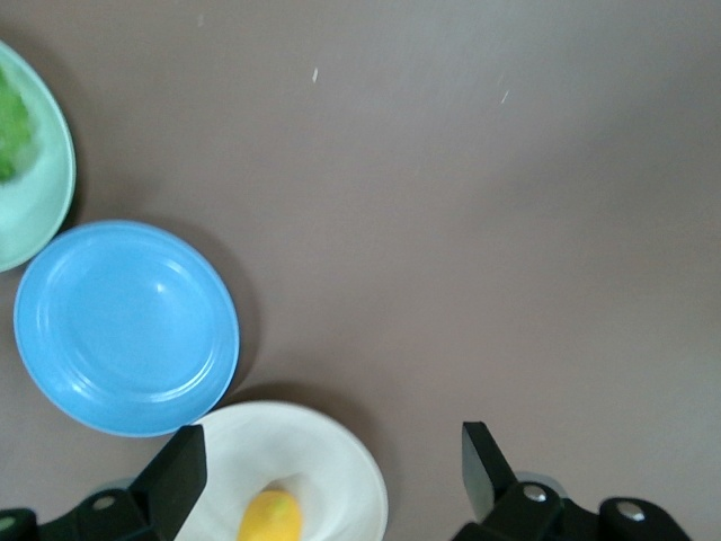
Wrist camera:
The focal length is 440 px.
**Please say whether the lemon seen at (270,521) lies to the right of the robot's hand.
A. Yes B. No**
B. No

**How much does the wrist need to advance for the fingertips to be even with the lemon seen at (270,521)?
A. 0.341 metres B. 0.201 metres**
B. 0.201 metres

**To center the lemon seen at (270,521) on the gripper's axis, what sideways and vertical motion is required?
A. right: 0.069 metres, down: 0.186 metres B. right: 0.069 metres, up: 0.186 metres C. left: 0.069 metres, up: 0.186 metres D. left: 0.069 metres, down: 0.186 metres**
D. left: 0.069 metres, down: 0.186 metres

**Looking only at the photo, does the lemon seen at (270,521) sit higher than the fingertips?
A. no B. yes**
A. no

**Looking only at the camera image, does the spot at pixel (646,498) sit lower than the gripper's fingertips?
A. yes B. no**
A. yes

